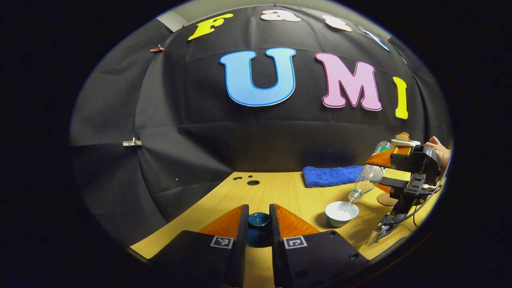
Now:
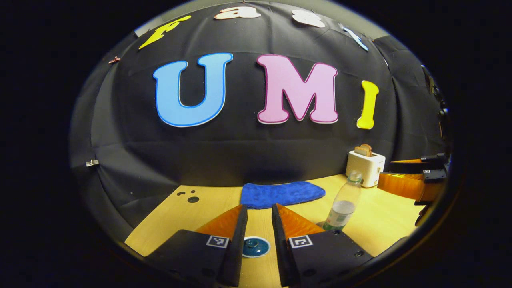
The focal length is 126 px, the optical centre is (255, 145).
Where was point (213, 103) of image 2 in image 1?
[285, 86]
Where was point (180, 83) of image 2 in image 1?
[251, 68]
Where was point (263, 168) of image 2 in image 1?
[325, 150]
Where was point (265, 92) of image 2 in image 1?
[326, 81]
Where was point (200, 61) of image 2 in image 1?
[267, 52]
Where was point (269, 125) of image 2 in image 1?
[332, 108]
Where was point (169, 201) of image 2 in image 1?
[225, 185]
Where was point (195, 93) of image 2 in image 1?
[267, 78]
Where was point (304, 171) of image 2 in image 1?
[356, 156]
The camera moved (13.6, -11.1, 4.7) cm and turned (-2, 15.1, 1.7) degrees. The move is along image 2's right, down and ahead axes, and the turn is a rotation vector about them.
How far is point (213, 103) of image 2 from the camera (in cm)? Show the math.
Same point in image 1: (285, 86)
Lens distortion: too large to triangulate
Depth ≈ 39.7 cm
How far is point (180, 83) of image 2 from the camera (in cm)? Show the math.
Same point in image 1: (251, 68)
Lens distortion: too large to triangulate
Depth ≈ 35.2 cm
